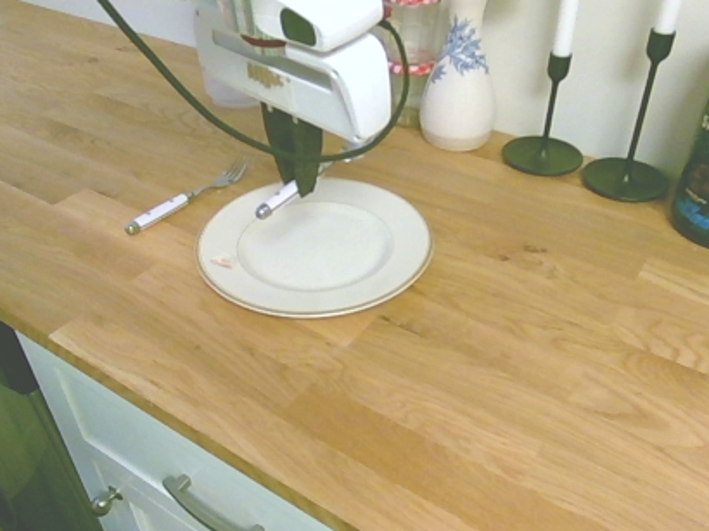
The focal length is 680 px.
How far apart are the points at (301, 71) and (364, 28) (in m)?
0.07
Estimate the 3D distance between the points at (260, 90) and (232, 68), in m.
0.04
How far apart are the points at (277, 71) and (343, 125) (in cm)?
7.5
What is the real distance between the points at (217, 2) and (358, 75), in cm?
15.5
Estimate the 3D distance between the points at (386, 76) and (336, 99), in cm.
4.1
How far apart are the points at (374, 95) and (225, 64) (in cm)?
16.7
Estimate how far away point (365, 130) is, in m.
0.51
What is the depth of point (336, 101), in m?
0.51
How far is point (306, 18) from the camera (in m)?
0.46
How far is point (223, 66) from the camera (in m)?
0.60
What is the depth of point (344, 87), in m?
0.49
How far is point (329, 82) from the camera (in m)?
0.51
